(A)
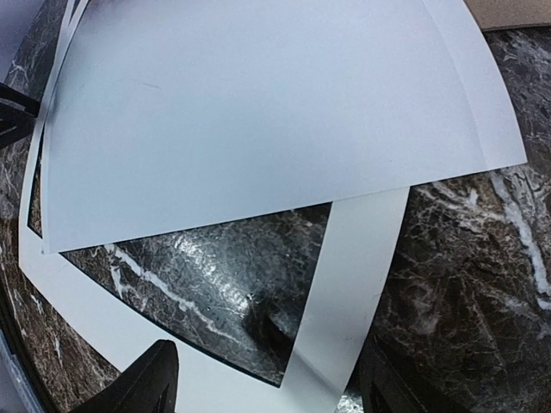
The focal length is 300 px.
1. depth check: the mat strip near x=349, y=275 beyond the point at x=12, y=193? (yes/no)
no
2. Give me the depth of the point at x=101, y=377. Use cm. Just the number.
15.8
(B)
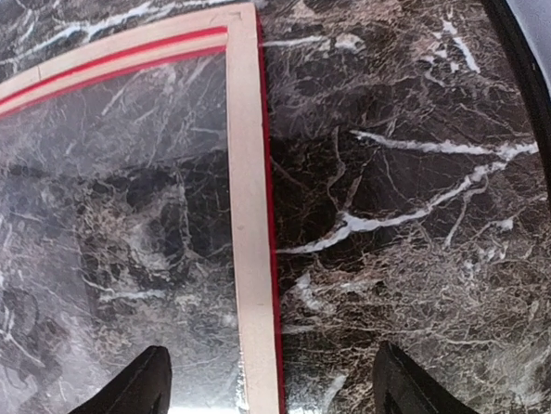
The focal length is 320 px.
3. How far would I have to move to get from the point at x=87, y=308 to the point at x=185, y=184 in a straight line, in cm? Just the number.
10.4
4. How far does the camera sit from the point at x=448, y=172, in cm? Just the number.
15.0
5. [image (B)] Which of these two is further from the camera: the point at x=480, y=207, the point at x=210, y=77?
point at x=210, y=77
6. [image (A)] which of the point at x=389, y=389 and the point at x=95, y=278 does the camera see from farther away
point at x=95, y=278
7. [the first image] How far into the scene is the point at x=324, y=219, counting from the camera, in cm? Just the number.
10.6
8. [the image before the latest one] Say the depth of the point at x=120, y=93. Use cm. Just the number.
15.4
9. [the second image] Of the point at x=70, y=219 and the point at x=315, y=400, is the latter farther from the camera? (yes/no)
no
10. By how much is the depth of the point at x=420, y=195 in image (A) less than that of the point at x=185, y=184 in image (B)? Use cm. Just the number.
7.5
